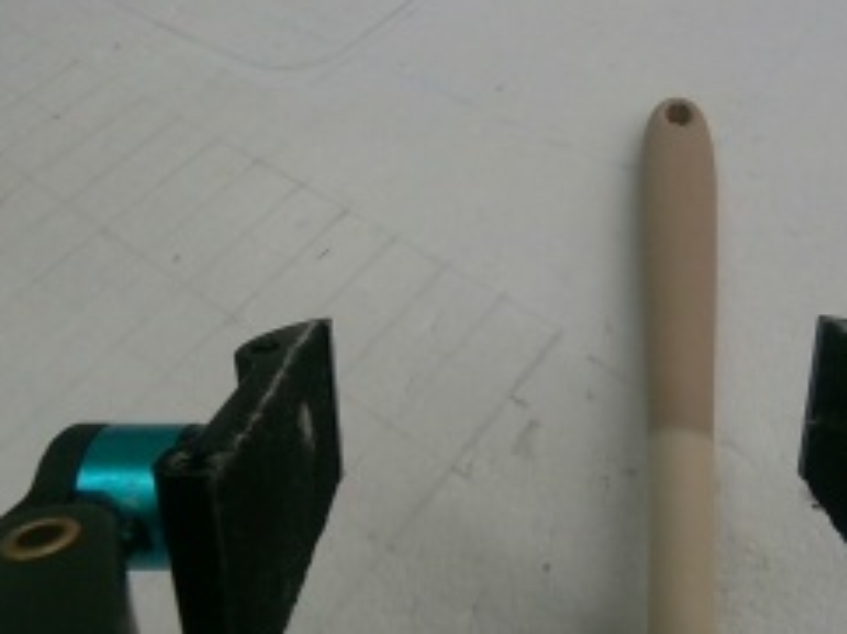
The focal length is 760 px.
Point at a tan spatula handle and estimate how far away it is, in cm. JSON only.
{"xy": [677, 141], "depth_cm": 22.8}
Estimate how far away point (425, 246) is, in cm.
22.4
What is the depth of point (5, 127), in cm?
26.3
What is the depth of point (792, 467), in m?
0.18
